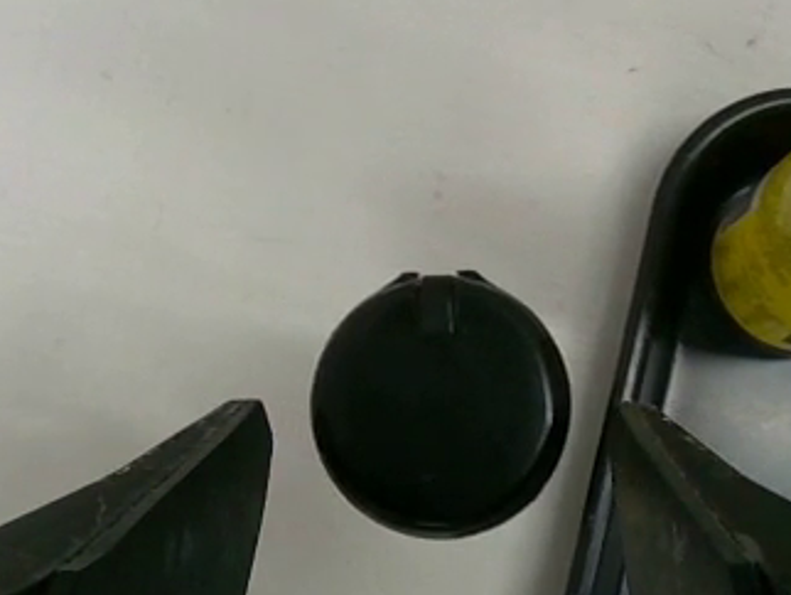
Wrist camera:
Question: From this photo, how wide is the black-capped jar at (438, 404)? In inches, please. Return JSON.
Answer: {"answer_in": 1.6}

